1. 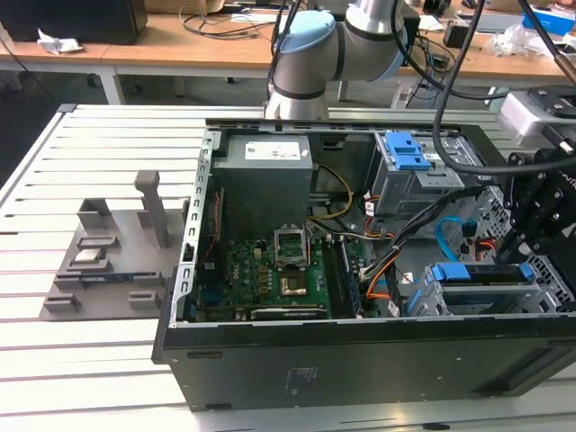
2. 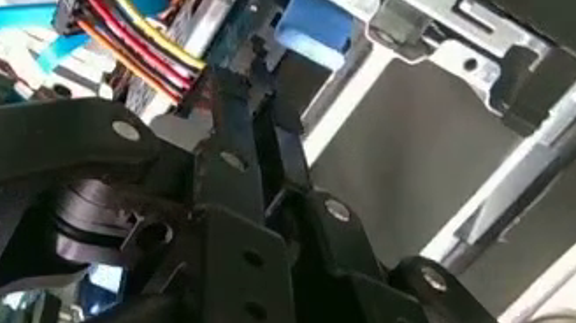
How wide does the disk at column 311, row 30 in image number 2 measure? 1.7 cm
